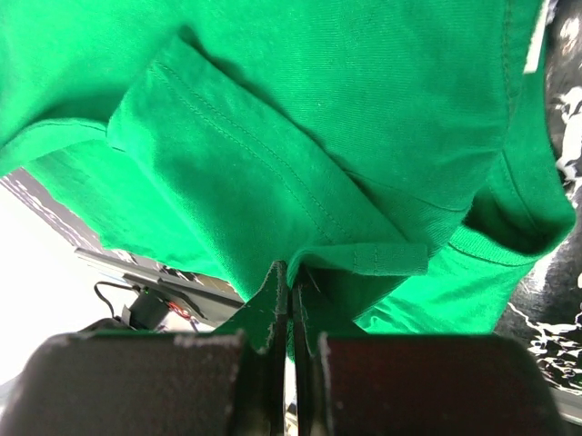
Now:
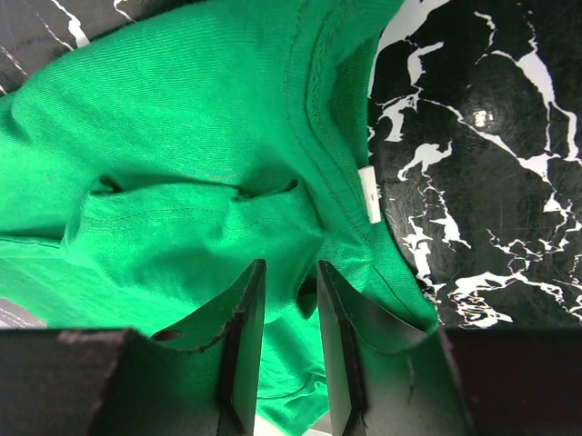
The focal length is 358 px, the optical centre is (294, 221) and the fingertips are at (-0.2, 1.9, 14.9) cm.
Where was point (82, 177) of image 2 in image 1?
[156, 22]
